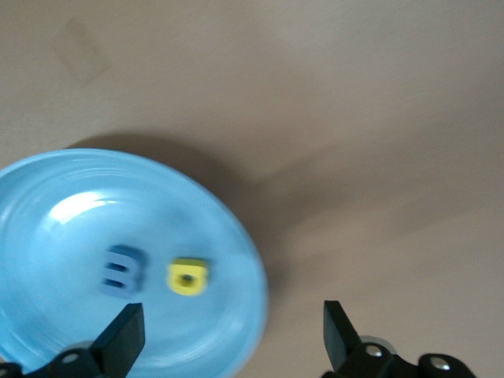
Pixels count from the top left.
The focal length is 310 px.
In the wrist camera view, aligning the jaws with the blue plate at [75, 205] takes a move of 10 cm left and 5 cm up.
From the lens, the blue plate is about 20 cm away.
